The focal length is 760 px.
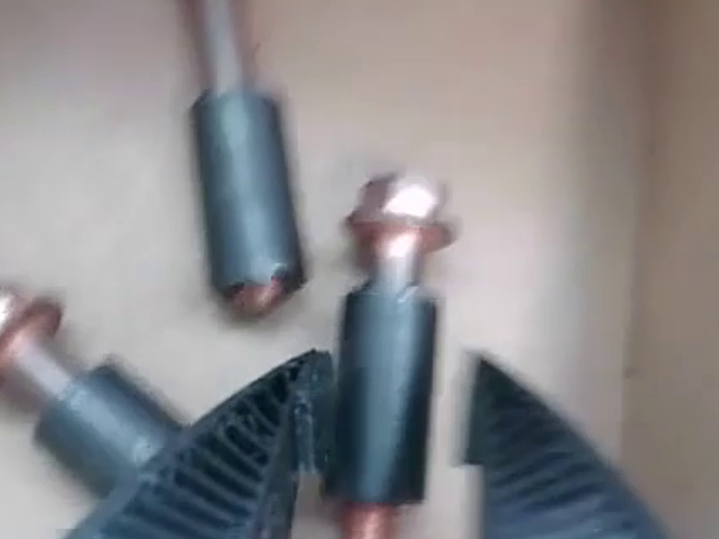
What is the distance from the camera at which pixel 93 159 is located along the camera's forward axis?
154 millimetres

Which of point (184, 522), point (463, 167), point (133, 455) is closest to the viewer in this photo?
point (184, 522)

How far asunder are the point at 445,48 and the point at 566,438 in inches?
3.64

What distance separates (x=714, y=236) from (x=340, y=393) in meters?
0.071

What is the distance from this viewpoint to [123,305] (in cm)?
14.8

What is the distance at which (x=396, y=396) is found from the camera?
13.5 cm

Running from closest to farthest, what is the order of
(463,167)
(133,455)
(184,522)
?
1. (184,522)
2. (133,455)
3. (463,167)

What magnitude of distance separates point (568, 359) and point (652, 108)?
0.058 metres

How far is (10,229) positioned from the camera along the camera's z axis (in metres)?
0.150

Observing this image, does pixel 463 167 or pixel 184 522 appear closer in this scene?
pixel 184 522

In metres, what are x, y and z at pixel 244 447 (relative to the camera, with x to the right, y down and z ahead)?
(-0.015, 0.024, 0.105)

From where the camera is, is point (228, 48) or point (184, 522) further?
point (228, 48)

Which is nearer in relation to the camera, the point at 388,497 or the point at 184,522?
the point at 184,522

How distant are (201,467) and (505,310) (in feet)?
0.252

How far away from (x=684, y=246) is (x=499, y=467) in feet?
0.208

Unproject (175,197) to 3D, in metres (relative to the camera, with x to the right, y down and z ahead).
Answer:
(-0.037, -0.014, 0.154)

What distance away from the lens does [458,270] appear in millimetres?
155

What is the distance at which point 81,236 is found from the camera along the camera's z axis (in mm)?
151

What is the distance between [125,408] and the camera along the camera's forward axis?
0.133 metres

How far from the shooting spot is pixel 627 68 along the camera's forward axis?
168 millimetres

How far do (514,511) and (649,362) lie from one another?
6.1cm

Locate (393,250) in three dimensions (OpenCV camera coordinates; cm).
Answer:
(0.6, -0.4, 14.2)

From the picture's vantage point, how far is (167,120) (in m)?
0.157
